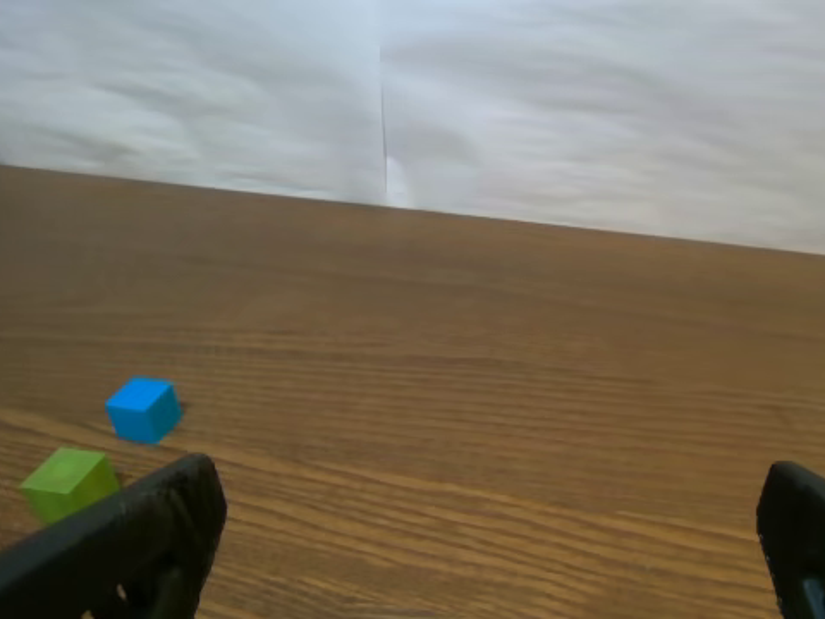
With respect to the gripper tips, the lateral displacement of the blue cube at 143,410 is 20 centimetres to the left.
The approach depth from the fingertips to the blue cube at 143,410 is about 18 centimetres.
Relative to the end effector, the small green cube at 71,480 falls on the left.
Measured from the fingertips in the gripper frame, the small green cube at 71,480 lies 20 centimetres to the left, 13 centimetres down and 12 centimetres forward.
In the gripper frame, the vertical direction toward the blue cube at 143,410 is down.
